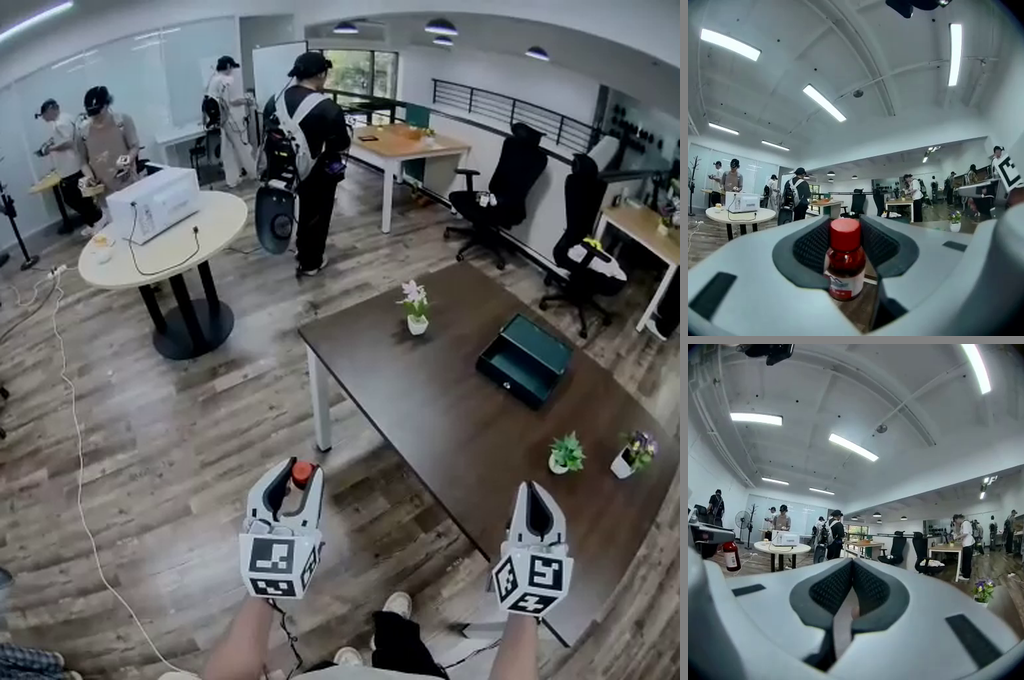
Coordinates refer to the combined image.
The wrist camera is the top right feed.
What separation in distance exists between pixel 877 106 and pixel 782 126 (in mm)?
3715

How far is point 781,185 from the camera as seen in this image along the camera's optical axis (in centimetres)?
344.2

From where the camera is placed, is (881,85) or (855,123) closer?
(881,85)

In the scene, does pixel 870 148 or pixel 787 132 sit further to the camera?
pixel 787 132

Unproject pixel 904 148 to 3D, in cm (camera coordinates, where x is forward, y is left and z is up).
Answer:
(272.4, -139.2, 55.2)

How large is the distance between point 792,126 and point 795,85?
2.014m

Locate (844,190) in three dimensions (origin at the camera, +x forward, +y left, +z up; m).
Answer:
(6.294, 0.689, -1.429)

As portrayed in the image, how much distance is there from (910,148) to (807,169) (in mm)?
4556

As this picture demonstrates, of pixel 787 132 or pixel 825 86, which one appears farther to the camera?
pixel 787 132

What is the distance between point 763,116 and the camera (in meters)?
2.497

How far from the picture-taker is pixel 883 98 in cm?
238.4

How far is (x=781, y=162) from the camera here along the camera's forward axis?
14.216 feet

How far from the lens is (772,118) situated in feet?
8.948

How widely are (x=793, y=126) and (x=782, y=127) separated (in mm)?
518

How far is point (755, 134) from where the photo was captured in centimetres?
317.4

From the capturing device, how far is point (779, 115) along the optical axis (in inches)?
105.88

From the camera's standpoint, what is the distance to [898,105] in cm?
263.5
